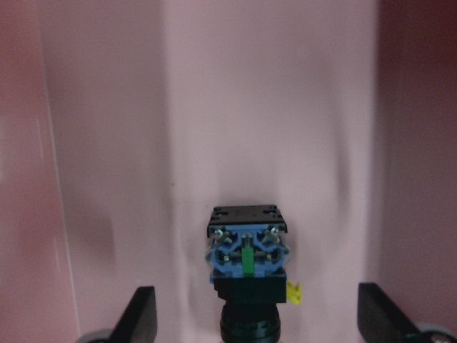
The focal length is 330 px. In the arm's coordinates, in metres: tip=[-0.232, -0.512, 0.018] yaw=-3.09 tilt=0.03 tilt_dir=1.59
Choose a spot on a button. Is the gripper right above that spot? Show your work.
Button: pixel (247, 264)
Spot straight below the gripper: (254, 292)
Error right in the image ≈ -0.004 m
Error up in the image ≈ 0.019 m
Image right, in the arm's axes = (cos(yaw), sin(yaw)) = (cos(-3.09), sin(-3.09)) = (-0.999, -0.052)
Image up, in the arm's axes = (-sin(yaw), cos(yaw)) = (0.052, -0.999)
Move = error right × image right + error up × image up = -0.004 × (-0.999, -0.052) + 0.019 × (0.052, -0.999) = (0.005, -0.019) m
Target = tip + move = (-0.232, -0.512) + (0.005, -0.019) = (-0.227, -0.531) m
Distance to move = √(0.005² + (-0.019)²) = 0.01965 m
Lined up (within 0.02 m)? 0.01965 < 0.02, so yes
